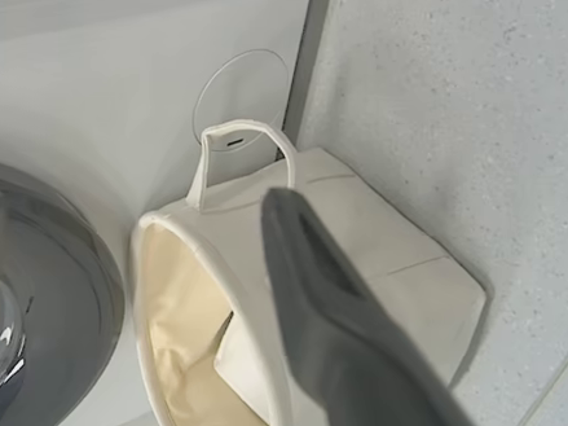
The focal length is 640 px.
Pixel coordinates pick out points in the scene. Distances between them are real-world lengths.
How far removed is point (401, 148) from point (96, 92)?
11.60 inches

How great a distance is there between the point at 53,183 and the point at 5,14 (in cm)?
14.3

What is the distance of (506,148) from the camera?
0.531 metres

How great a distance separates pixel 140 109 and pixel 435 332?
10.95 inches

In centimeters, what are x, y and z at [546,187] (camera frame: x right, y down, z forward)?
(18.2, -2.1, 50.9)

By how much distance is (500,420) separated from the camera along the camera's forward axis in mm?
608

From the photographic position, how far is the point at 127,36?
0.470 metres

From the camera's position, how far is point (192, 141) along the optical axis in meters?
0.556

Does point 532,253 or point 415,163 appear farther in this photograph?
point 415,163

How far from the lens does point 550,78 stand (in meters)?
0.482

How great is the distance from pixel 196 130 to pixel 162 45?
8.8cm

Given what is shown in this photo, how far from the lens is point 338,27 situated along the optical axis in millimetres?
652

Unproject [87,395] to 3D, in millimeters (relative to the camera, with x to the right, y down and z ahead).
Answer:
(-212, 198, 696)

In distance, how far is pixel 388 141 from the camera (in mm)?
640

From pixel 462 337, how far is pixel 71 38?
381mm

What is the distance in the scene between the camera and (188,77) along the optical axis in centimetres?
51.1

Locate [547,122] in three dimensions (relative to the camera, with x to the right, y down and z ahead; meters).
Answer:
(0.180, -0.066, 0.494)

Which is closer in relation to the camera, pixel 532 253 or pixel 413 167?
pixel 532 253

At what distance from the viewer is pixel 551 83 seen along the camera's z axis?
0.481 m

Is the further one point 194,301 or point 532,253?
point 194,301

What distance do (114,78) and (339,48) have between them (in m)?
0.269
